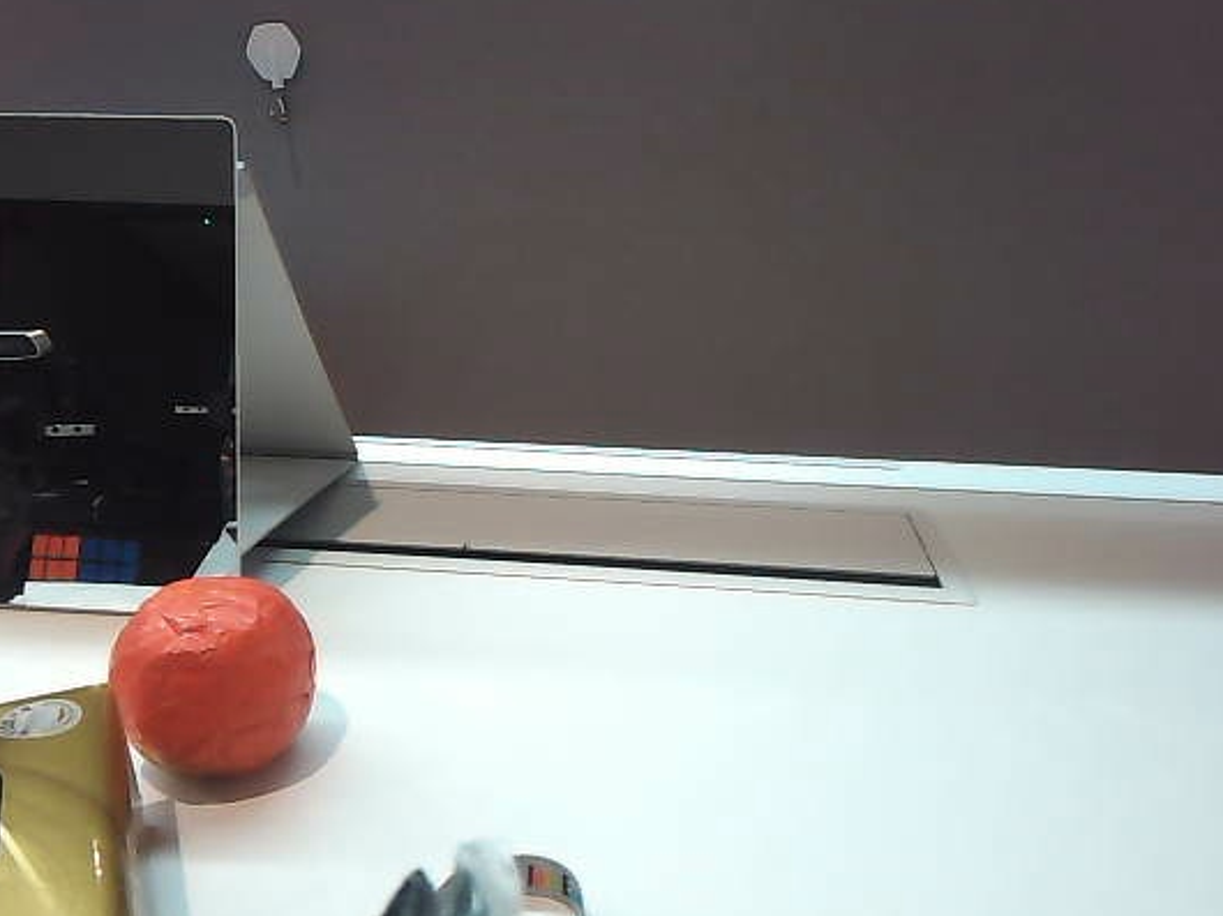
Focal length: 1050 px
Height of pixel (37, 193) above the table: 189 millimetres
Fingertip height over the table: 181 millimetres
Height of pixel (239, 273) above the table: 155 millimetres
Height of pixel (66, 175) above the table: 197 millimetres
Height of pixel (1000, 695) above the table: 0 millimetres
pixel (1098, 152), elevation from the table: 204 millimetres
